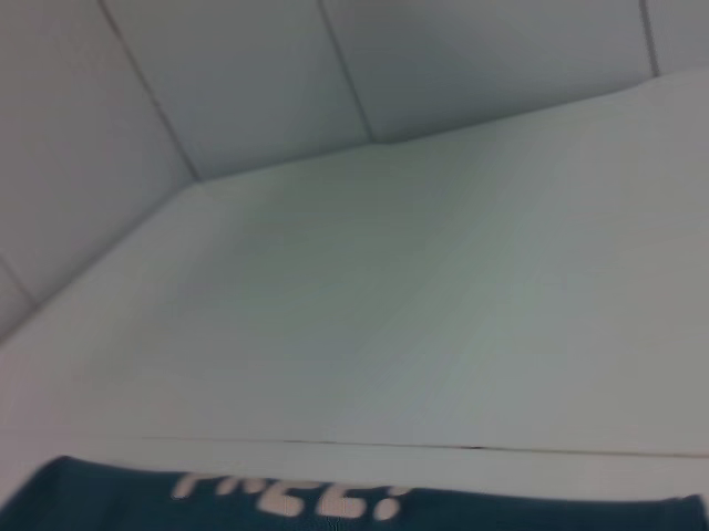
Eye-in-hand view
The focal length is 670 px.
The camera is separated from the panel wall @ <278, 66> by 992 millimeters.
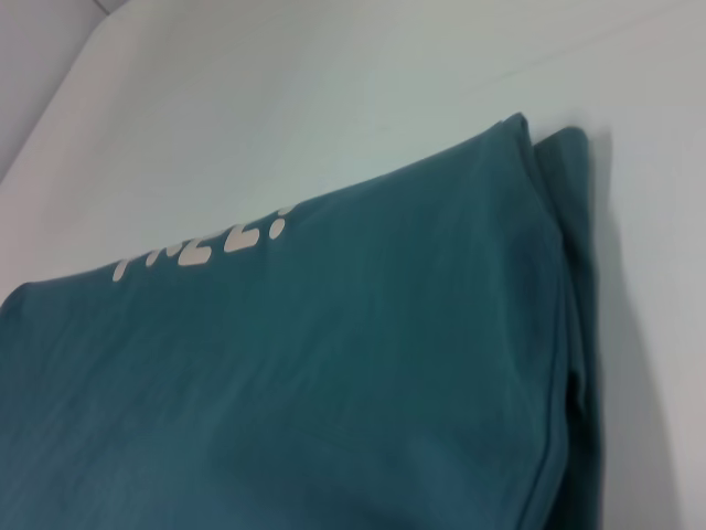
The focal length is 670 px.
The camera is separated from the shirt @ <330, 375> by 328 millimeters.
